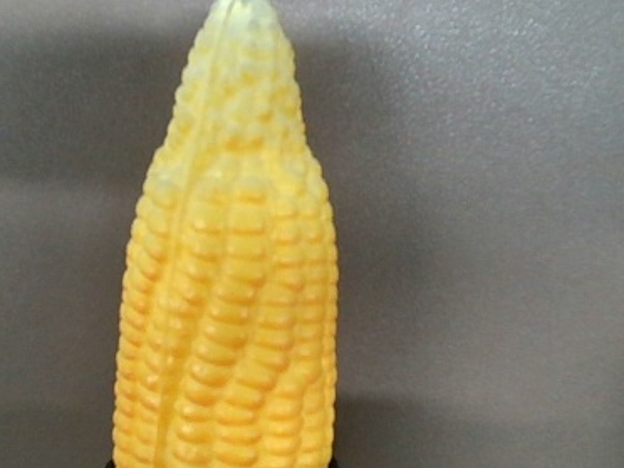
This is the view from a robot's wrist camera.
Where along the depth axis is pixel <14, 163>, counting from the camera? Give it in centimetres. 14.1
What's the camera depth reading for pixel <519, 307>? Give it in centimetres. 15.3
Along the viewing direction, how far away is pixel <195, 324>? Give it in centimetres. 11.6
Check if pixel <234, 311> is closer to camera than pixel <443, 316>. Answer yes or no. Yes.
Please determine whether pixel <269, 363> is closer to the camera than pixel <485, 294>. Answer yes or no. Yes.
